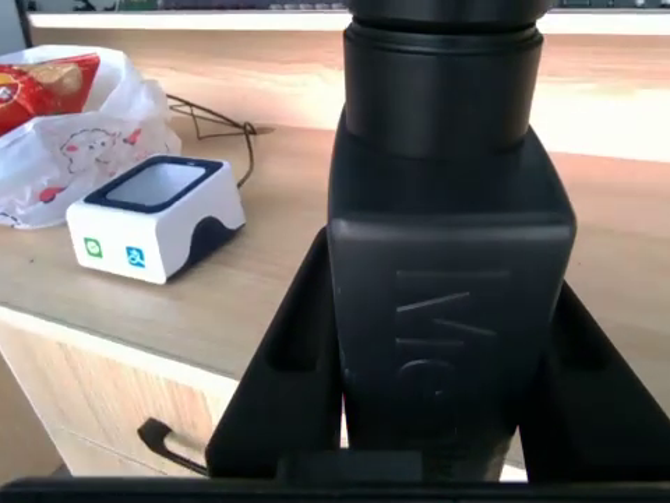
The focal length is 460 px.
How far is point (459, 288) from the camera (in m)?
0.07
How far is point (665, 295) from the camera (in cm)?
33.4
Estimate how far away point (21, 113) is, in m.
0.48
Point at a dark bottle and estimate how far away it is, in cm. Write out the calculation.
Pixel: (454, 224)
Edges: (330, 240), (572, 240)
Span in pixels = 572 - 330 = 242 px
Physical span ≈ 3.4 cm
Distance = focal length × physical span / span in pixels = 460 × 3.4 / 242 = 6.5 cm
